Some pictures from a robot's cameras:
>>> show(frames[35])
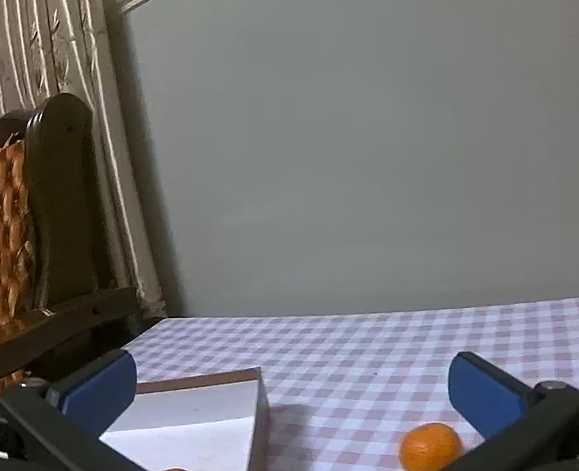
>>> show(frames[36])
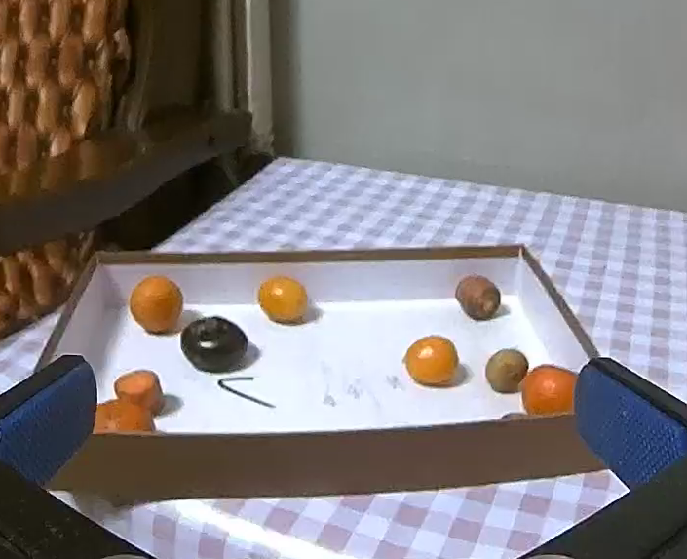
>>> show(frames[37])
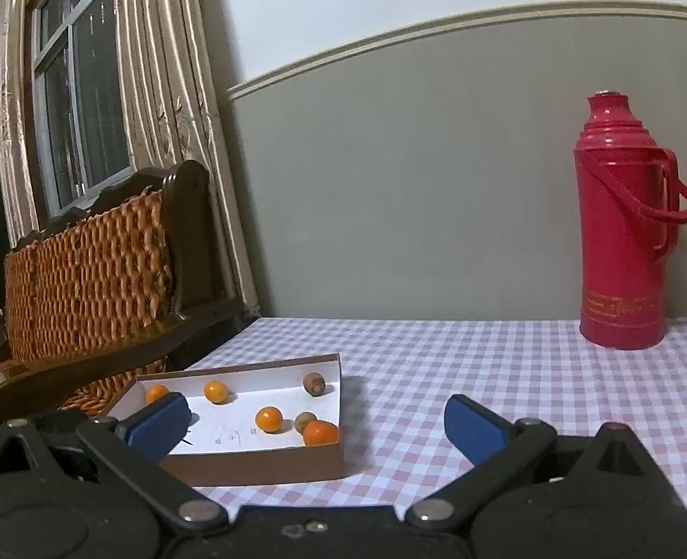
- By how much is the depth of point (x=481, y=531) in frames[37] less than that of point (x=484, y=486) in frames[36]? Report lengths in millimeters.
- 331 mm.
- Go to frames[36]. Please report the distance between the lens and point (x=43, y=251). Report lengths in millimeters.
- 795 mm.
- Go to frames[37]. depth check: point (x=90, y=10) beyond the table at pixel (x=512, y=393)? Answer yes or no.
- Yes.
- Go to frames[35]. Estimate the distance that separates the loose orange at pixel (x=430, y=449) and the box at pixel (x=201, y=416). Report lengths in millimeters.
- 207 mm.
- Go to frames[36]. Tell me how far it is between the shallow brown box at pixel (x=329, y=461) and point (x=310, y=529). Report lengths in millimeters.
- 36 mm.
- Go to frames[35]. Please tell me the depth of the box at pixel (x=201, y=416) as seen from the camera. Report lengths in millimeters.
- 387 mm.
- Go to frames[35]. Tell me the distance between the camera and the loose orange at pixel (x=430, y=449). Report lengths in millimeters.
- 254 mm.
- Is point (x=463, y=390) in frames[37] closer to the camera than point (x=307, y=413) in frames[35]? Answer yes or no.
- No.
